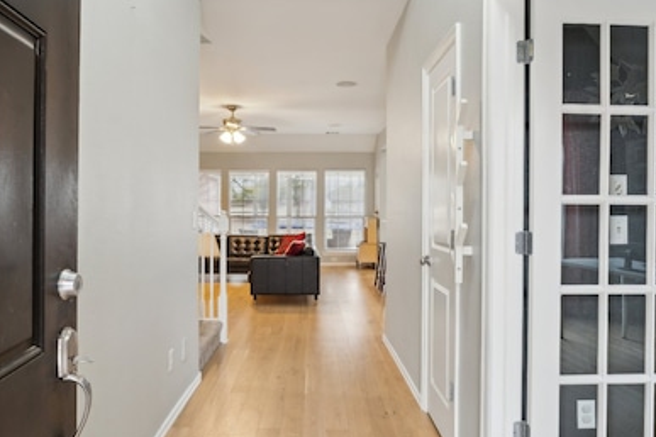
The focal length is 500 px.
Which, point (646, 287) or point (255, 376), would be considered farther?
point (255, 376)

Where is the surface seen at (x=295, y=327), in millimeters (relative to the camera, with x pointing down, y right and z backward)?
(1130, -344, -5297)

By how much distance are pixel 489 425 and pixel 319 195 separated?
912cm

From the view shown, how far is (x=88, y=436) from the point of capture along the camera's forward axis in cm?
183

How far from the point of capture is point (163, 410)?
2743 mm

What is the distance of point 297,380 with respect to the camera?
3.69 meters

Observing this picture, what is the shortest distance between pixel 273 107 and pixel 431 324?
5.12m

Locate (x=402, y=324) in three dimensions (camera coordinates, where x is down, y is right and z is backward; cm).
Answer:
(80, 57, -390)

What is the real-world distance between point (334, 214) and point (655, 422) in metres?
9.11

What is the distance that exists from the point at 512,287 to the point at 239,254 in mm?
7465

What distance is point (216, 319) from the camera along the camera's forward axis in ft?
16.5

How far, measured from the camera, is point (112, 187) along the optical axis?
1.99m

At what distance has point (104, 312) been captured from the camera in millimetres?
1925

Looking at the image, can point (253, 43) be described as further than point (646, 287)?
Yes

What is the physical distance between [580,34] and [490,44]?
371mm

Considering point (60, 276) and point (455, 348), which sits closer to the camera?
point (60, 276)

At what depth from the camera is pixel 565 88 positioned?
199 cm

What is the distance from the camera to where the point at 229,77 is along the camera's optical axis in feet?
18.1

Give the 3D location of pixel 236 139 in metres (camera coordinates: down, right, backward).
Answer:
(-1.21, -1.39, -7.42)

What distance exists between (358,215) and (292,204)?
149 centimetres

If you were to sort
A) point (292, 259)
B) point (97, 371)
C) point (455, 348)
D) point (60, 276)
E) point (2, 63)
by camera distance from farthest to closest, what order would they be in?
point (292, 259) > point (455, 348) > point (97, 371) > point (60, 276) > point (2, 63)

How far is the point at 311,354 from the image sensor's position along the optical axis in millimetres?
4322

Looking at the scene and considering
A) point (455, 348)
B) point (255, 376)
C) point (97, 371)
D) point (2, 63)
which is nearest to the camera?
point (2, 63)
